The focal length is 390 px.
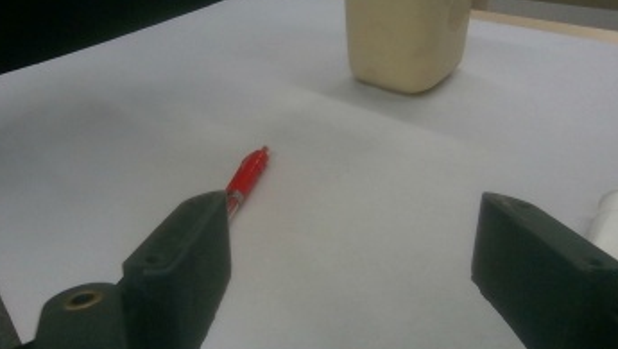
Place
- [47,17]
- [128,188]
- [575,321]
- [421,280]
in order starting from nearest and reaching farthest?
[575,321]
[421,280]
[128,188]
[47,17]

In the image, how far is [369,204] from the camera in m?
0.23

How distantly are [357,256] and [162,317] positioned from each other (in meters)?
0.15

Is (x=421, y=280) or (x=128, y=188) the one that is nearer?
(x=421, y=280)

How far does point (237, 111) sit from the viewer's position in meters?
0.34

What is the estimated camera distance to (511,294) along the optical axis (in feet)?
0.28

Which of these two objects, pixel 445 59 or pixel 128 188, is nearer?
pixel 128 188

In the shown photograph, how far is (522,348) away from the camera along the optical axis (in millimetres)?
156

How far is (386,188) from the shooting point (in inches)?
9.49

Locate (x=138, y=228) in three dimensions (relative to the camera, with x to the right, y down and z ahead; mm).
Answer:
(-102, 32, 234)

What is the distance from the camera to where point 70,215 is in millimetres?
249

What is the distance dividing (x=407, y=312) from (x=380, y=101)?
197 mm

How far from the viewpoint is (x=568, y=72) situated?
1.103 feet

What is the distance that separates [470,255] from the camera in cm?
19.5

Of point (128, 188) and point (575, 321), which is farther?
point (128, 188)

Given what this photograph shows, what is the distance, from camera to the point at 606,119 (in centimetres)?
27.7

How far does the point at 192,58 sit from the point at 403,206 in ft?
1.04

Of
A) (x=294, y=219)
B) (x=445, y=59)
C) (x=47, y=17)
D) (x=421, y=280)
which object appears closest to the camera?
(x=421, y=280)

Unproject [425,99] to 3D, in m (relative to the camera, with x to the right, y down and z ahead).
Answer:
(0.097, -0.062, 0.323)

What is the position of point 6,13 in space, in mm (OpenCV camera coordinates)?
(-357, -190, 472)

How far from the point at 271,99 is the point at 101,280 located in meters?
0.20

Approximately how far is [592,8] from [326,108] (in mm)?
1573

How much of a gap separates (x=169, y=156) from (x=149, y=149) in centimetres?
2.2
